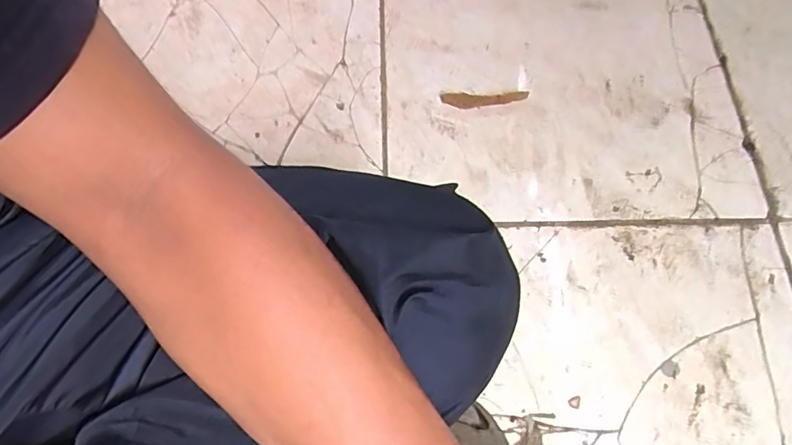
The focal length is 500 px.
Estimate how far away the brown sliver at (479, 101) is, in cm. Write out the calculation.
Opposite edges: (440, 99), (527, 97)
Actual size: about 9.6 cm
Size in pixels = sqrt((527 - 440)^2 + (99 - 97)^2) = 87 px
Distance = focal length * actual size / size in pixels = 500 * 9.6 / 87 = 55.2 cm
